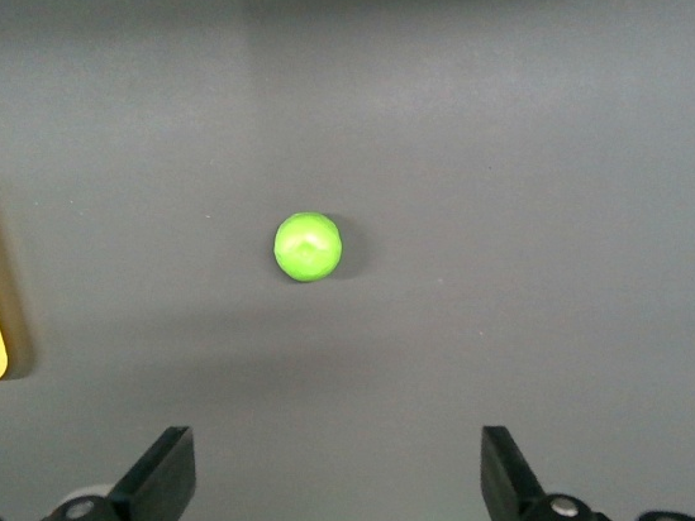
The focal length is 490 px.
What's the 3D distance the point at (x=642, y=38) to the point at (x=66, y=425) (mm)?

858 mm

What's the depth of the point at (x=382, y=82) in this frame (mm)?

556 mm

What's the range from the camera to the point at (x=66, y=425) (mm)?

659 mm

